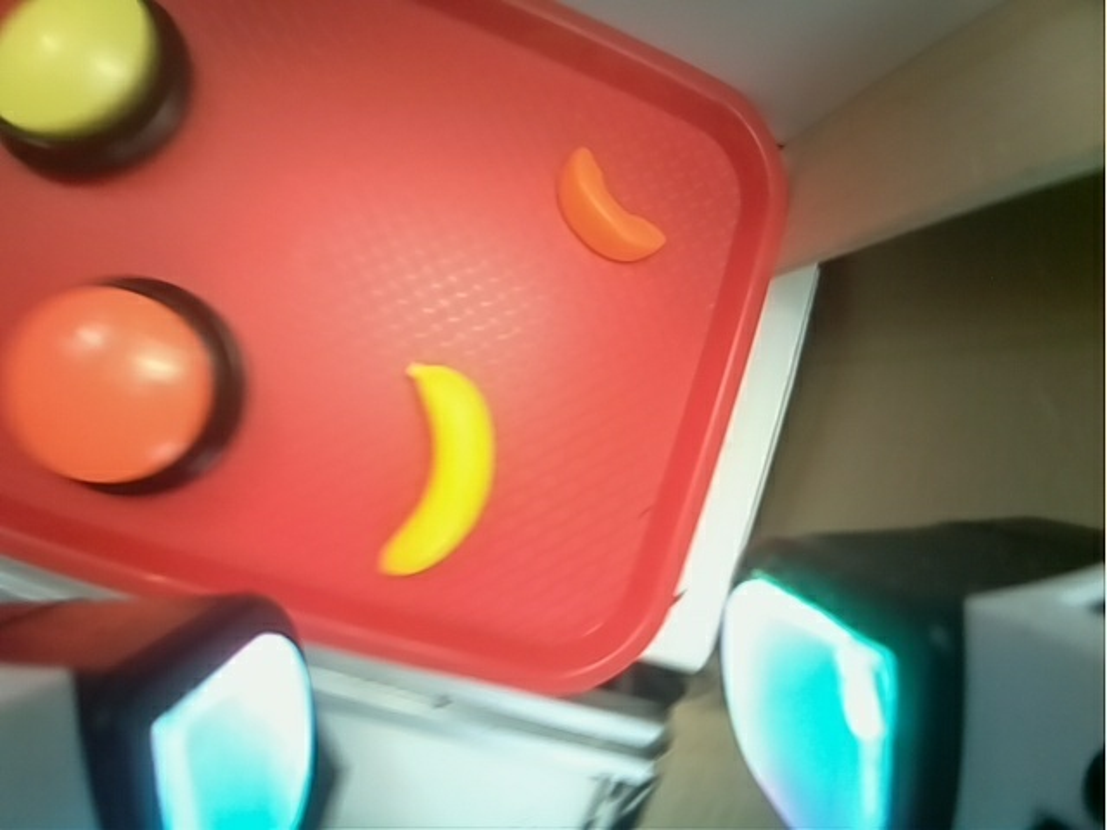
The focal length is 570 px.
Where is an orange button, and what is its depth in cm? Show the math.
Pixel: (104, 384)
Endpoints: (70, 478), (144, 295)
Apparent span = √((144 − 70)² + (478 − 295)²) = 197 px
Physical span ≈ 7.4 cm
Distance from the camera = focal length × physical span ÷ apparent span = 570 × 7.4 ÷ 197 = 21.4 cm
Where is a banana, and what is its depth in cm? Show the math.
Pixel: (443, 469)
Endpoints: (429, 568), (458, 371)
Apparent span = √((458 − 429)² + (568 − 371)²) = 199 px
Physical span ≈ 8.8 cm
Distance from the camera = focal length × physical span ÷ apparent span = 570 × 8.8 ÷ 199 = 25.2 cm
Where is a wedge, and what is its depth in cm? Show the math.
Pixel: (606, 210)
Endpoints: (562, 169), (641, 258)
Apparent span = √((641 − 562)² + (258 − 169)²) = 119 px
Physical span ≈ 5.7 cm
Distance from the camera = focal length × physical span ÷ apparent span = 570 × 5.7 ÷ 119 = 27.3 cm
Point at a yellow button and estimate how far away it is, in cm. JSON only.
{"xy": [73, 61], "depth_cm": 19.4}
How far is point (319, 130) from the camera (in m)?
0.247
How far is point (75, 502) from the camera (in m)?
0.230
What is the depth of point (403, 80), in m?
0.255
